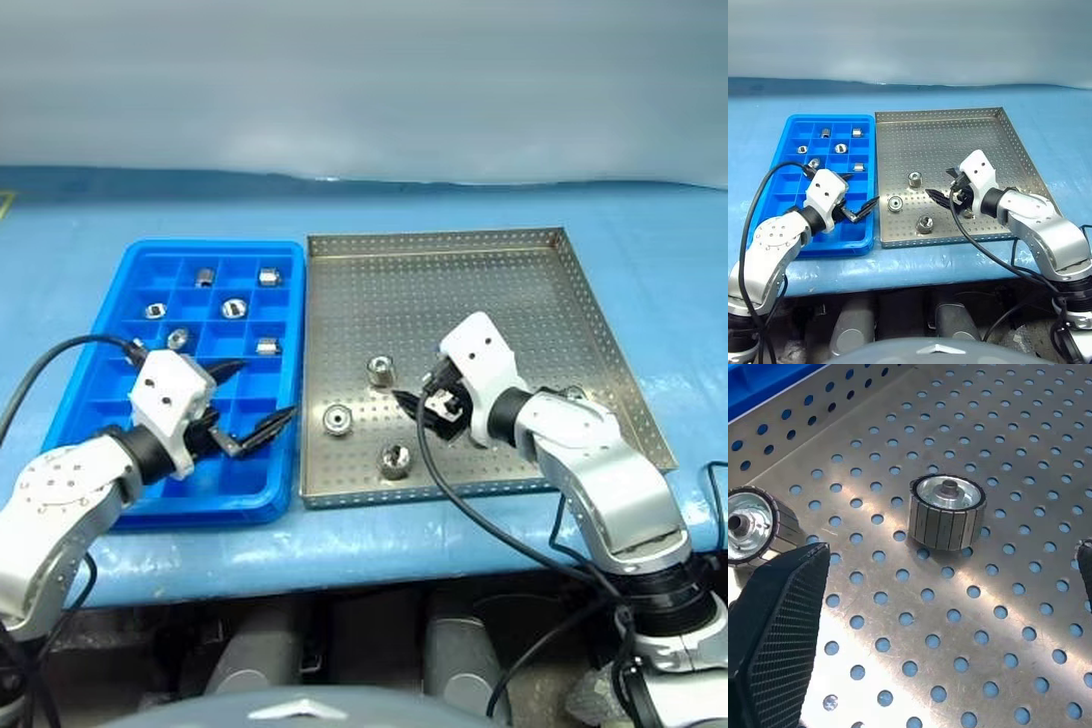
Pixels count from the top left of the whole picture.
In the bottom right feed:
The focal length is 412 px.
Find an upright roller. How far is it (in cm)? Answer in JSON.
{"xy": [946, 510], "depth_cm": 19.1}
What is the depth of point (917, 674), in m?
0.177
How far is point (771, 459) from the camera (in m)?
0.231
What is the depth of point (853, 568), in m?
0.203
